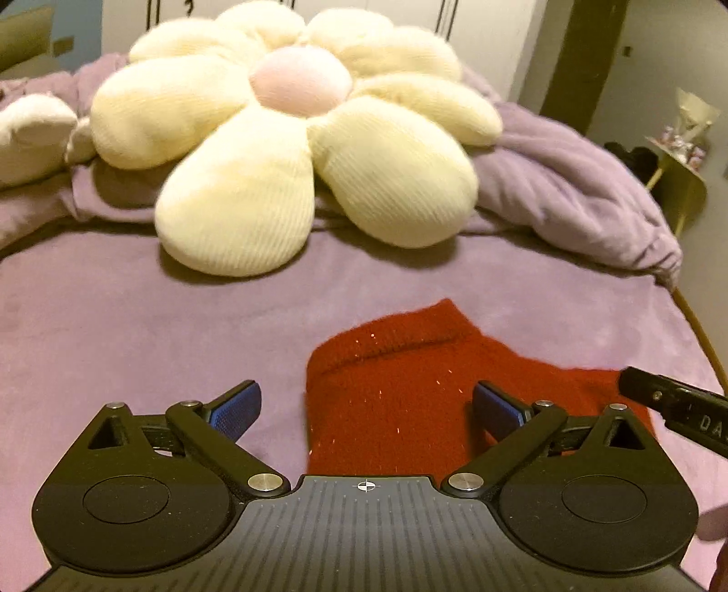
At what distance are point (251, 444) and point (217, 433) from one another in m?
0.137

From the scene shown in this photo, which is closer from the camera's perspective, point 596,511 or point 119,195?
point 596,511

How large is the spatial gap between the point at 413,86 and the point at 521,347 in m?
0.317

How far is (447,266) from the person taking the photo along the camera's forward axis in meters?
0.351

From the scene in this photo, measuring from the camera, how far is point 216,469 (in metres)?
0.066

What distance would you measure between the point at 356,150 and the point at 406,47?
253 millimetres

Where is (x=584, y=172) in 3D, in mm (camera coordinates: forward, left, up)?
(374, -305, 177)

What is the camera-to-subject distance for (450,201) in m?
0.308

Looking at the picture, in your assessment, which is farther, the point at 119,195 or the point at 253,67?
the point at 253,67

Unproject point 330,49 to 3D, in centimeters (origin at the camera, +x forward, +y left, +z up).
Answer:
(39.3, 4.8, 36.2)

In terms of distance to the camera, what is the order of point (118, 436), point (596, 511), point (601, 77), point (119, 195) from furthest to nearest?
point (601, 77)
point (119, 195)
point (118, 436)
point (596, 511)

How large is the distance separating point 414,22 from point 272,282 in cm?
166.7

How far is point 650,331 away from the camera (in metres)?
0.323

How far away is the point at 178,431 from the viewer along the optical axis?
0.078 meters

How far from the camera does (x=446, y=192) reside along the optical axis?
1.000 ft

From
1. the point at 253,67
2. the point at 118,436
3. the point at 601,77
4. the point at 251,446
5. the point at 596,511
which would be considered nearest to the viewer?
the point at 596,511

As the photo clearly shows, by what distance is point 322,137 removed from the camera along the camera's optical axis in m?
0.325

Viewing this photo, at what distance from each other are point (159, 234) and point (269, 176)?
0.390 feet

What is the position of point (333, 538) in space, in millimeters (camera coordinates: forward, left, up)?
(47, 5, -40)

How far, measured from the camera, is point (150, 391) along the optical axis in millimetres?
208

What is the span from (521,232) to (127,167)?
49.1 centimetres

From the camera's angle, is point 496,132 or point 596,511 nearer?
point 596,511

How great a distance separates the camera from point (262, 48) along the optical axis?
0.364 metres
